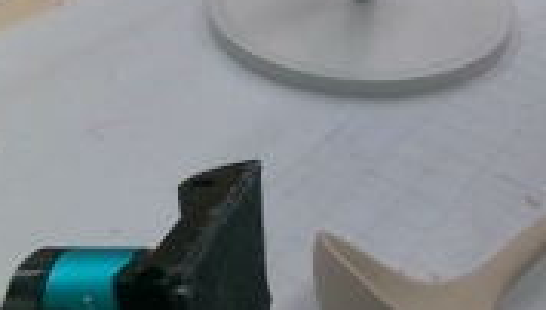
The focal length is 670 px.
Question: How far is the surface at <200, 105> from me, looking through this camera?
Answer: 38.7cm

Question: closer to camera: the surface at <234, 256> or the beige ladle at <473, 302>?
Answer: the surface at <234, 256>

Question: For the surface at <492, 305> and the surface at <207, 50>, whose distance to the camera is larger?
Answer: the surface at <207, 50>

